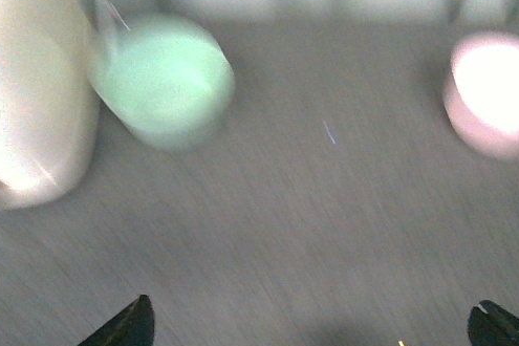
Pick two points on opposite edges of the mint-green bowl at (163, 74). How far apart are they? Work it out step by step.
Physical span ≈ 12.7 cm
Opposite edges: (122, 29), (213, 131)
Apparent span = √((213 - 122)² + (131 - 29)²) = 137 px
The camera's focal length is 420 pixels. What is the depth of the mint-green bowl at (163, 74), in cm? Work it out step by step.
Distance from the camera = focal length × physical span / apparent span = 420 × 12.7 / 137 = 38.9 cm
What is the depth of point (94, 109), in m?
0.382
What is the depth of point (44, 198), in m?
0.348
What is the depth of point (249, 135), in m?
0.402
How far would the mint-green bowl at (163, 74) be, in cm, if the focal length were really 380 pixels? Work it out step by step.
Distance from the camera = focal length × physical span / apparent span = 380 × 12.7 / 137 = 35.2 cm
